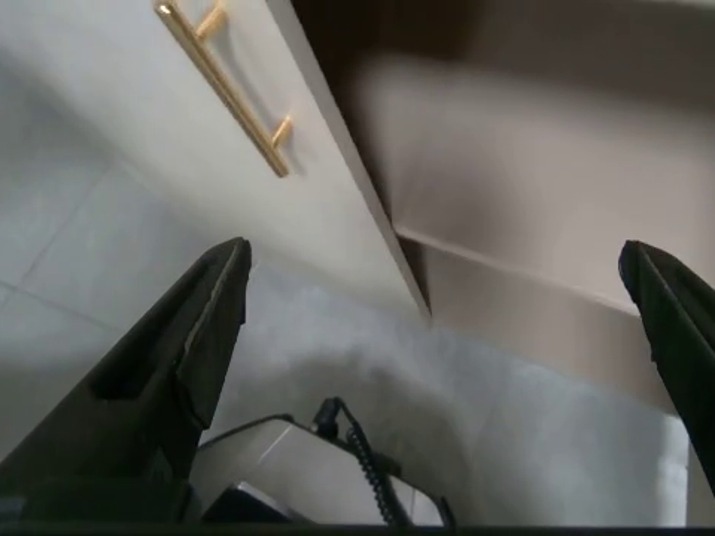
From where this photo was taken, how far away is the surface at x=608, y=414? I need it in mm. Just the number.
756

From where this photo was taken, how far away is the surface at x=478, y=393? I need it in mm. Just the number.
827

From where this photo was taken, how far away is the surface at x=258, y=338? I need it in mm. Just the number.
983

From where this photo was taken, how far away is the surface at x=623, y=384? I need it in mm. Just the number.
642

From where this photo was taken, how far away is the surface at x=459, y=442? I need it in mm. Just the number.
812

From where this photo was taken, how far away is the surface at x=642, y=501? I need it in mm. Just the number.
702

